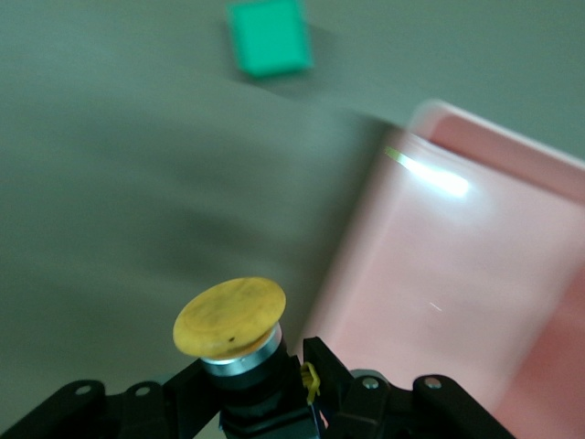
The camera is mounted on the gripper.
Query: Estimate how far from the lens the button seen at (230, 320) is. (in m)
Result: About 0.118m
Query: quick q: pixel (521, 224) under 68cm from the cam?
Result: Yes
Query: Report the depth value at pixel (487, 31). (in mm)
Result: About 303mm
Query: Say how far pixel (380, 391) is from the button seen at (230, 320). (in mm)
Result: About 52mm
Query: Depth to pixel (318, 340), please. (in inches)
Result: About 5.9in
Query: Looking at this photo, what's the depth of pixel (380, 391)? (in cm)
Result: About 10.5cm
